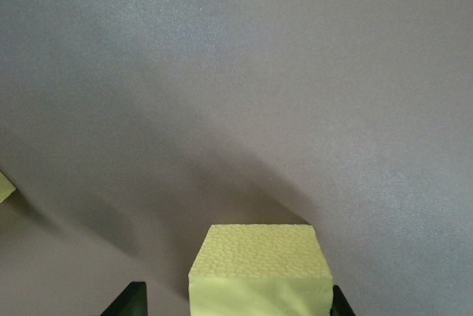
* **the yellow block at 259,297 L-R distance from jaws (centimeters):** 1.2 to the right
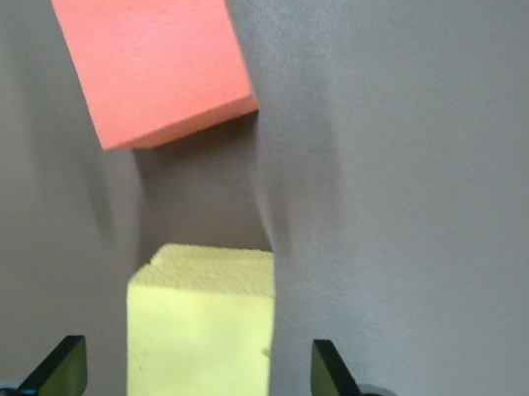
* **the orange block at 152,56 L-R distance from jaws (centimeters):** 1.4 to the left
